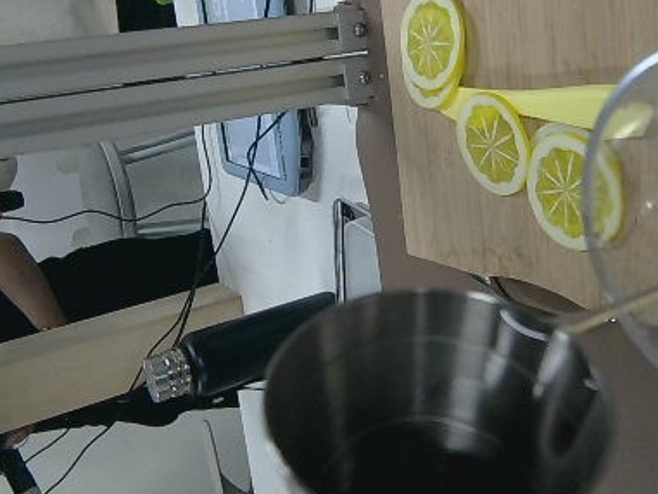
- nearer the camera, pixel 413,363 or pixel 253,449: pixel 413,363
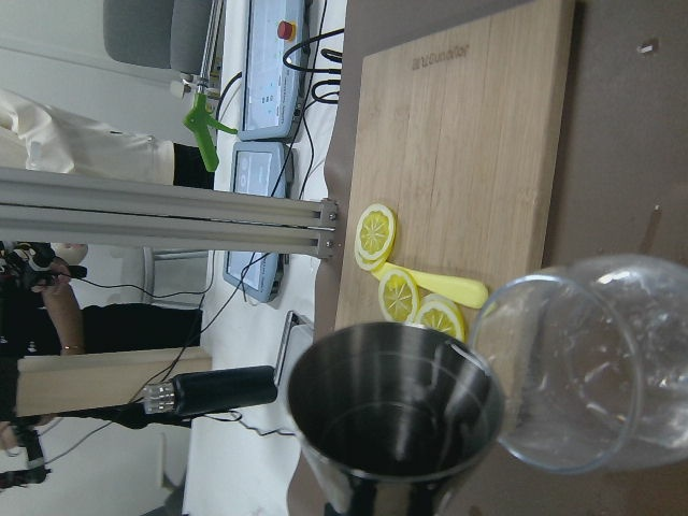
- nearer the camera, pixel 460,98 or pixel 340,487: pixel 340,487
